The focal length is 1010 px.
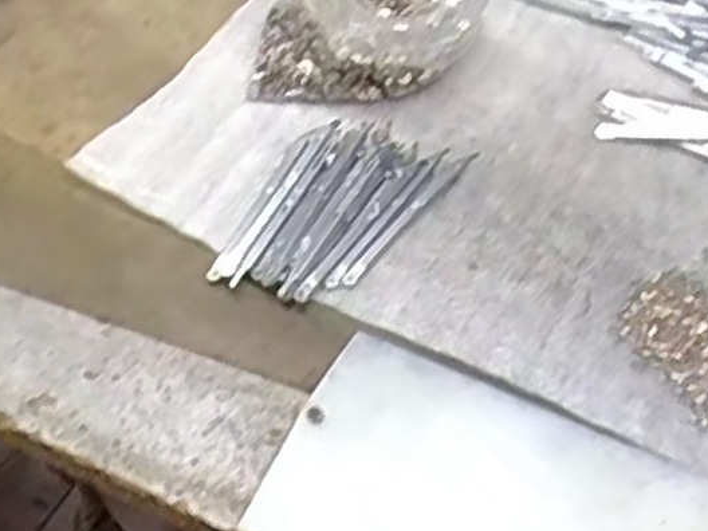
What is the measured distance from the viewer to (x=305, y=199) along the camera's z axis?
426mm

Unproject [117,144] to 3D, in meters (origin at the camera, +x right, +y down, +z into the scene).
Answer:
(-0.105, -0.054, 0.443)

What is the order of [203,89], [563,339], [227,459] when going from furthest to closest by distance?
[203,89], [563,339], [227,459]

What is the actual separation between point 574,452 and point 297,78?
213 mm

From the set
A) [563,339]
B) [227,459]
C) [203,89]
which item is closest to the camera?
[227,459]

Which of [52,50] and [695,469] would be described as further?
[52,50]

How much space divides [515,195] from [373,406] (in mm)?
134

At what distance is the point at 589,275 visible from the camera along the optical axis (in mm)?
428

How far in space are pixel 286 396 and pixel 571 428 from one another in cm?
10.6

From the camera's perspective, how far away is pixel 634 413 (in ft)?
1.275

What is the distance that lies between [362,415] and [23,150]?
0.646ft

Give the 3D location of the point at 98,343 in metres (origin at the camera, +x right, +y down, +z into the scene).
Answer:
(-0.099, 0.030, 0.387)

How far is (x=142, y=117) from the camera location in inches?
18.01

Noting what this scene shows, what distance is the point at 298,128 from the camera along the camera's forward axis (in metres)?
0.471

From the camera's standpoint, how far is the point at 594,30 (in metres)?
0.527

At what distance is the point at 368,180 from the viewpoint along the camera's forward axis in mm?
435

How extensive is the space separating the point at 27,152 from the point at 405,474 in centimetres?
22.1

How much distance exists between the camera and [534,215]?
448mm

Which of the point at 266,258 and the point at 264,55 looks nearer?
the point at 266,258

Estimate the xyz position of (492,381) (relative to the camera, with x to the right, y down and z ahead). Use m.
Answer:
(0.053, 0.044, 0.393)

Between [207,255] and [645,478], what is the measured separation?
188mm

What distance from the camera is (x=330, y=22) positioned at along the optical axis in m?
0.445

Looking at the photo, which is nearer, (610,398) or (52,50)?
(610,398)
